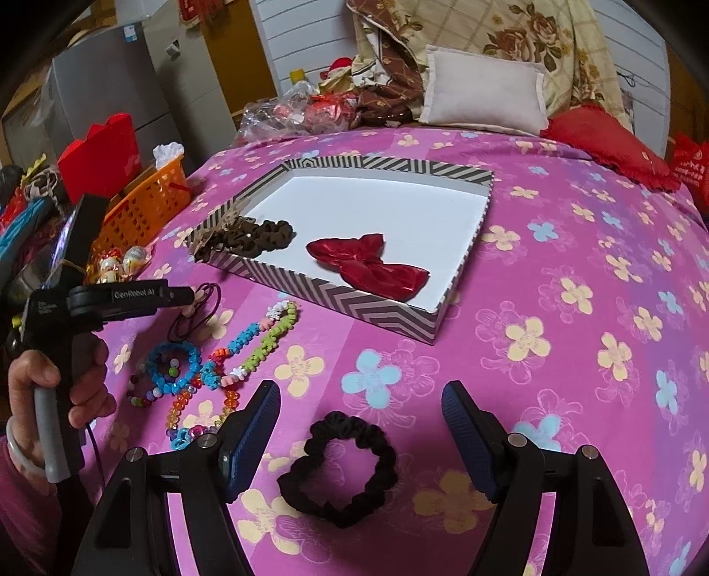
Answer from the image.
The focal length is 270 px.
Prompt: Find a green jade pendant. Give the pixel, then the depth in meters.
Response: Not found

